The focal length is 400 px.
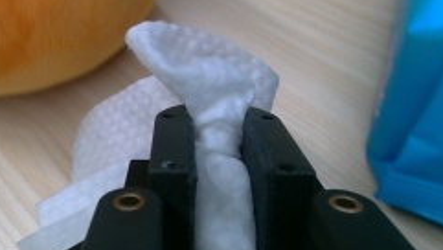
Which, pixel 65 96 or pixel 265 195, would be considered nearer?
pixel 265 195

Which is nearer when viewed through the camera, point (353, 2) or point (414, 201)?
point (414, 201)

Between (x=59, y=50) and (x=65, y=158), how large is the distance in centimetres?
4.2

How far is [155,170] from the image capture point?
0.240ft

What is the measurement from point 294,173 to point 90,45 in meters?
0.098

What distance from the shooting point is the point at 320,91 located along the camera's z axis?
0.548 ft

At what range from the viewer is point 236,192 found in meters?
0.085

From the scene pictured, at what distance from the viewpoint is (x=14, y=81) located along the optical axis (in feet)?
0.441

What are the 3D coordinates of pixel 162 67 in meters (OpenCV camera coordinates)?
(-0.016, -0.015, 0.104)

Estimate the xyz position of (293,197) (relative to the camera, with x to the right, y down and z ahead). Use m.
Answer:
(0.013, 0.013, 0.076)

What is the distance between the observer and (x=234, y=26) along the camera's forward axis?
7.26 inches

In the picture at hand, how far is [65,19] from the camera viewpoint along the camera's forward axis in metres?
0.127

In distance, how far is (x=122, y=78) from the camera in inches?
6.65

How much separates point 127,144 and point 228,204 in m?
0.041

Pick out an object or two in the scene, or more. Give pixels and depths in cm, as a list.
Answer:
- white wet wipe (202,85): 10.2 cm

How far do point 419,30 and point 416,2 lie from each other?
0.014 meters

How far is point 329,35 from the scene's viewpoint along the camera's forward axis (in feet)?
0.597

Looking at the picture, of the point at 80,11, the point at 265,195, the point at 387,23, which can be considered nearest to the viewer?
the point at 265,195
